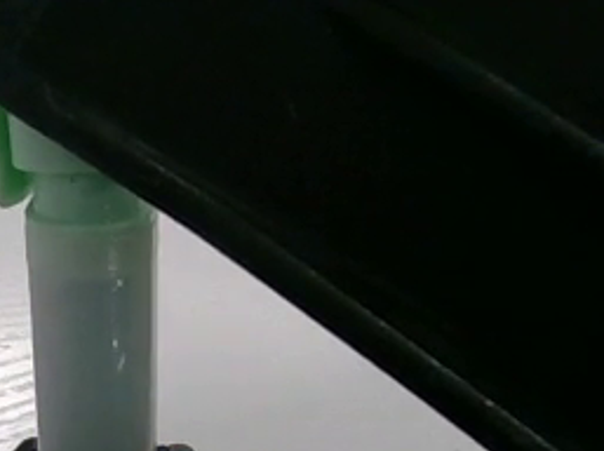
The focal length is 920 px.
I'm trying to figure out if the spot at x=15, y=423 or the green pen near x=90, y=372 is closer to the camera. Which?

the green pen near x=90, y=372

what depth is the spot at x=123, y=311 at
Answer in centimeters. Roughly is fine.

10 cm

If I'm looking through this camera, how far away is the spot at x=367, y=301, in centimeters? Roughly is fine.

8 cm

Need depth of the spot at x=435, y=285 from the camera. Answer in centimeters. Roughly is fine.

8 cm

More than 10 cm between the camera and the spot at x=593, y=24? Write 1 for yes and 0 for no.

0

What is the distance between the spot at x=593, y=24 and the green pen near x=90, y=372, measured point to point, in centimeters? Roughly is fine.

6 cm

